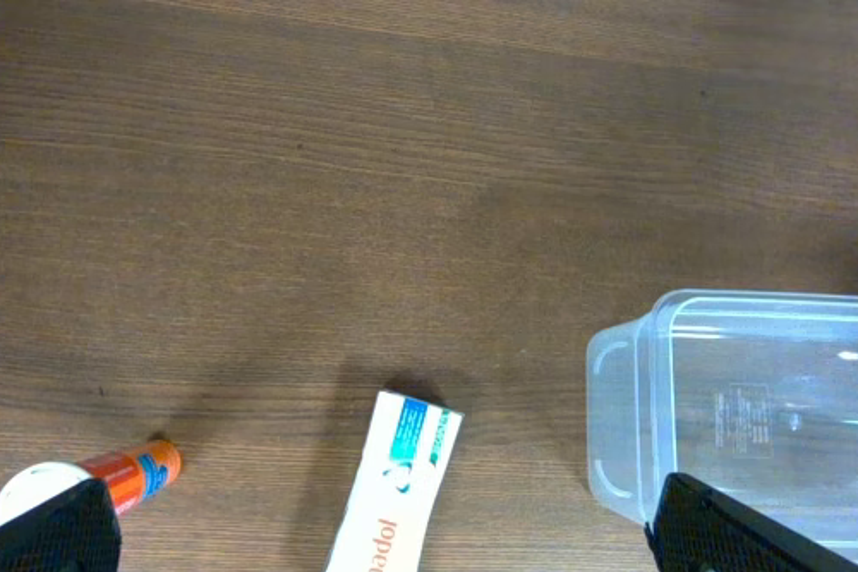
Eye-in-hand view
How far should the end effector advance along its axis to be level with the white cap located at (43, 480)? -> approx. 7.5 cm
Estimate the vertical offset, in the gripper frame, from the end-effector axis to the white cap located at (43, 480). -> down by 6.5 cm
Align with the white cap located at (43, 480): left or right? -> left
